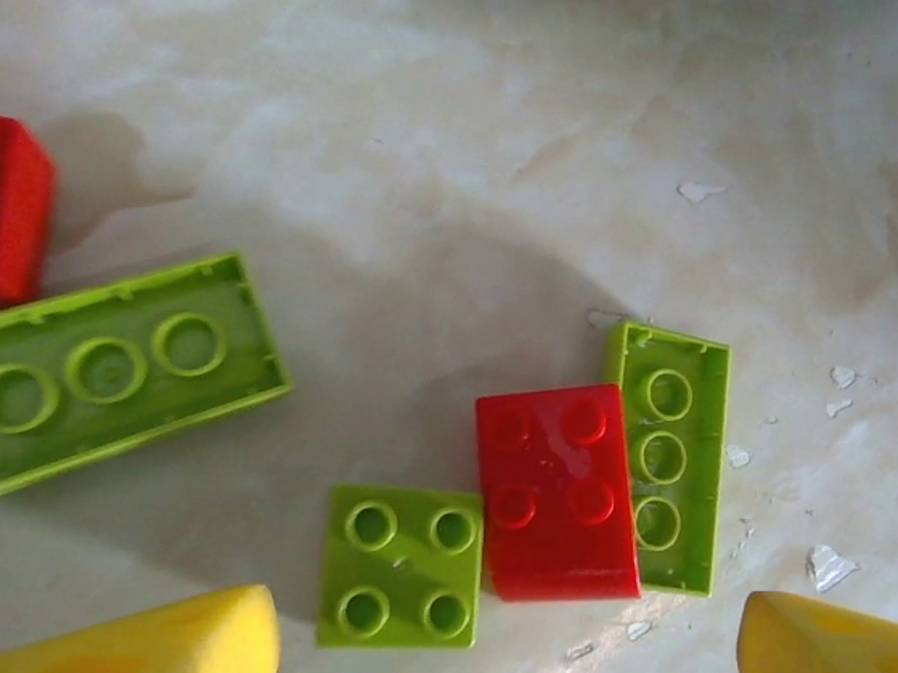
[request] With a barrier placed midway between the red brick seen at 555,490 and the long lime brick seen at 121,367, which side of it in the image, right or left, would the arm reach to grab the red brick seen at 555,490?
[reply] right
[request] If the narrow lime brick seen at 667,455 drifted to the left in the image, would it gain clearance from the long lime brick seen at 121,367?
[reply] no
